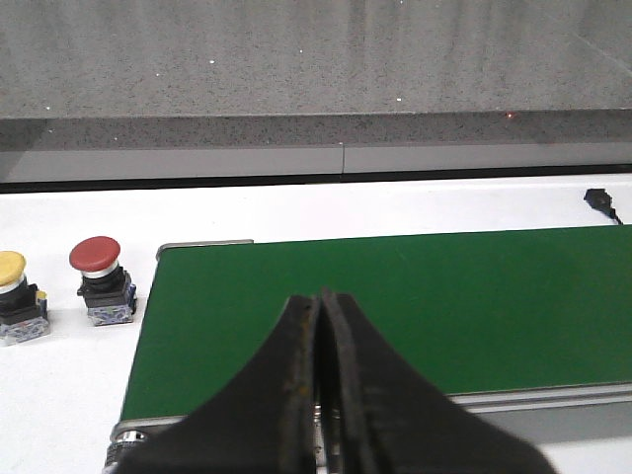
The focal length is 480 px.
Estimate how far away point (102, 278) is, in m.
0.40
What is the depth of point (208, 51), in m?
0.68
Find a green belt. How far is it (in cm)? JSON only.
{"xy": [444, 307], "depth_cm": 35.4}
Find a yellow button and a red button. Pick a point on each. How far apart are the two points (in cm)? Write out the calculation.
Yellow button: pixel (11, 268), depth ≈ 37.9 cm
Red button: pixel (97, 255), depth ≈ 39.0 cm
Difference in the image plane ≈ 6.2 cm
Depth difference = 39.0 - 37.9 = 1.1 cm
Total distance = √(difference in the image plane² + depth difference²) = √(6.2² + 1.1²) = 6.3 cm
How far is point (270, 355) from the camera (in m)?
0.09
